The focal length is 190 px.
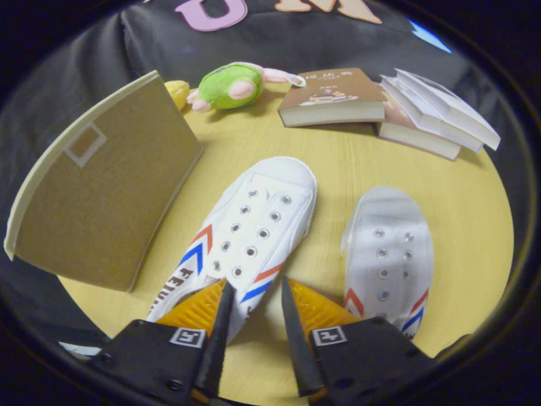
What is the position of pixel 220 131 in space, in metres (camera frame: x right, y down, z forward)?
(-0.094, -0.158, 0.335)

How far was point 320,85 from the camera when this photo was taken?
0.974 feet

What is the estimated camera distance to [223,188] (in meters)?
0.26

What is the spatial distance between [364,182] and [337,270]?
0.13 m

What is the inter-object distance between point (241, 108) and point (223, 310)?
1.372 ft

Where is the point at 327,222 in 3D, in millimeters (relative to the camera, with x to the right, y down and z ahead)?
(63, 24, 203)

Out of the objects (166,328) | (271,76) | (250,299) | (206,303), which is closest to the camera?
(166,328)

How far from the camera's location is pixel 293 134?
0.29 meters

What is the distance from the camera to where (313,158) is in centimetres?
25.3

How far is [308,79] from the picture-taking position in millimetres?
346

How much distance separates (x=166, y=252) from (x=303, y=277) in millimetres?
175

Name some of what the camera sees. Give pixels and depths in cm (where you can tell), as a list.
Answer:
- green plush toy (229,86): 27.4 cm
- brown book (331,98): 24.4 cm
- tan storage box (105,196): 13.9 cm
- yellow table (464,208)

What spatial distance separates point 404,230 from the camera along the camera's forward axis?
0.13 m

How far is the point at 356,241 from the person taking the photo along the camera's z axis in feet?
0.45

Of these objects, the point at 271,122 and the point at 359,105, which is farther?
the point at 271,122

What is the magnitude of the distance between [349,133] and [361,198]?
162 mm

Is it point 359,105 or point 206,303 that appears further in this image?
point 359,105

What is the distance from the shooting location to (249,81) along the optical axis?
0.908 ft
